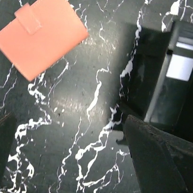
The range from the camera to the card holder at pixel (x=40, y=33) is 9 inches.
The physical width of the card holder at pixel (x=40, y=33) comes out to 4 inches.
